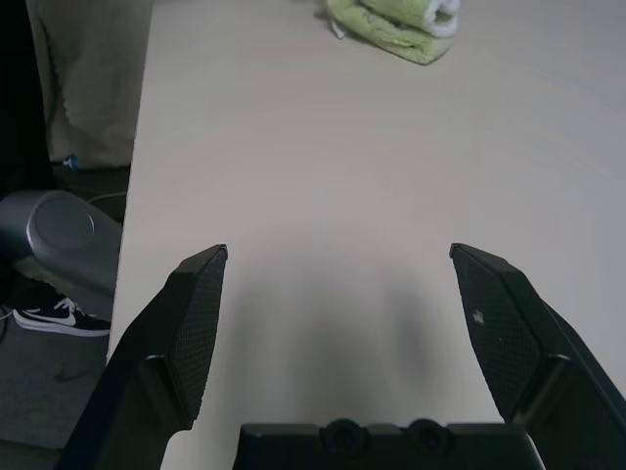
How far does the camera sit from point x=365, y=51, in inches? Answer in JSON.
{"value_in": 14.9}
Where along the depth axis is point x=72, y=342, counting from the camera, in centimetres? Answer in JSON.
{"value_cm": 87.8}
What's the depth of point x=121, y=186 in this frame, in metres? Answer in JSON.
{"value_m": 1.166}
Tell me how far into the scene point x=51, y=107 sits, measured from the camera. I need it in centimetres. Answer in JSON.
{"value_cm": 108.3}
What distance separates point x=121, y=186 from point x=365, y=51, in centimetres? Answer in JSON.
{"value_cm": 100.2}
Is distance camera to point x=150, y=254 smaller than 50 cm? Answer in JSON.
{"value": true}
